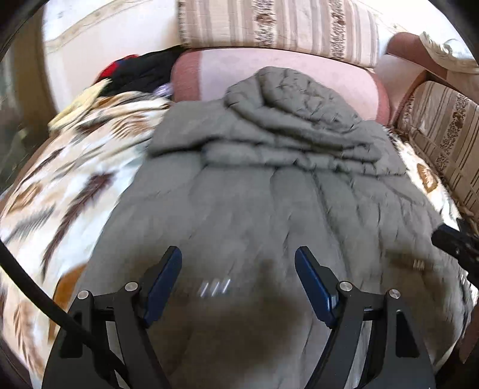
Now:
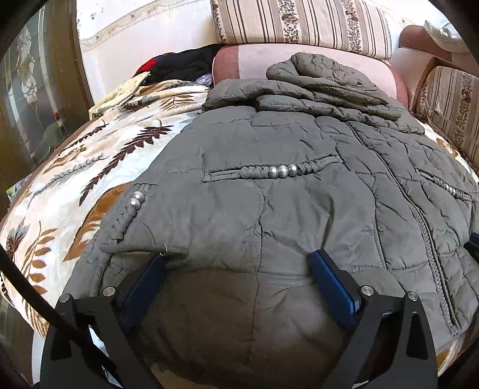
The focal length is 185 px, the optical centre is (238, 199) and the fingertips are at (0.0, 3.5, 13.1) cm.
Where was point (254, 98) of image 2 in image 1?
[200, 147]
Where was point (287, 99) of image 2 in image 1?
[239, 151]
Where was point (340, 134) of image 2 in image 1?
[298, 208]
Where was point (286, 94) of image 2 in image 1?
[239, 141]
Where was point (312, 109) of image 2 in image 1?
[271, 163]
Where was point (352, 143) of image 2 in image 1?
[309, 227]
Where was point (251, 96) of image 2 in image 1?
[196, 144]
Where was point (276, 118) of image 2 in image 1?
[221, 184]
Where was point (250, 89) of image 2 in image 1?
[194, 136]
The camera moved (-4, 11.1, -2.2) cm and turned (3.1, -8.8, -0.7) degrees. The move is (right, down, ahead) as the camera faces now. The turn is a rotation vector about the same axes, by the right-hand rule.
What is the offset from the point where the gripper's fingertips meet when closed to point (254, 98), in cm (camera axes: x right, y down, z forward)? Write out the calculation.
In image 1: (200, 147)
Lens distortion: too large to triangulate
Depth ≈ 27.9 cm
Right of the camera ≈ 2.7 cm
Down from the camera ≈ -17.1 cm
From the fingertips = (right, down, depth) - fingertips = (2.7, -17.1, 27.9) - (0.0, 3.5, 13.1) = (2.7, -20.6, 14.8) cm
If I closed now, would that point be between the fingertips? no
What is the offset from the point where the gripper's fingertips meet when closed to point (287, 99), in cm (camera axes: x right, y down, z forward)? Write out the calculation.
In image 1: (239, 151)
Lens distortion: too large to triangulate
Depth ≈ 25.9 cm
Right of the camera ≈ 7.8 cm
Down from the camera ≈ -16.1 cm
From the fingertips = (right, down, depth) - fingertips = (7.8, -16.1, 25.9) - (0.0, 3.5, 13.1) = (7.8, -19.6, 12.8) cm
If I closed now, would that point be between the fingertips? no
